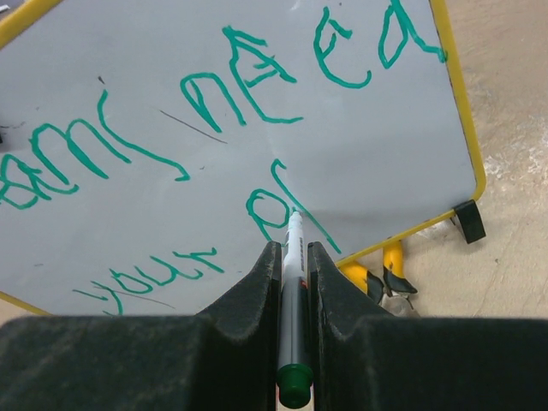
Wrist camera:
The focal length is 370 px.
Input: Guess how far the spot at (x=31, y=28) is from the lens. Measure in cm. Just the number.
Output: 14.3
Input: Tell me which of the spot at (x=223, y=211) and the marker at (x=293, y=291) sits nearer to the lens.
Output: marker at (x=293, y=291)
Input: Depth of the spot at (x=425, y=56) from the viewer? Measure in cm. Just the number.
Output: 15.9
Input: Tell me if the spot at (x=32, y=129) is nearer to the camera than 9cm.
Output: no
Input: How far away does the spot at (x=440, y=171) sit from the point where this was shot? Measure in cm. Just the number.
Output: 20.3
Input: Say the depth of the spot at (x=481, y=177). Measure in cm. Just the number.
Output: 20.8
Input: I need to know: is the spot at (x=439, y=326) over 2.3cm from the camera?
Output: yes
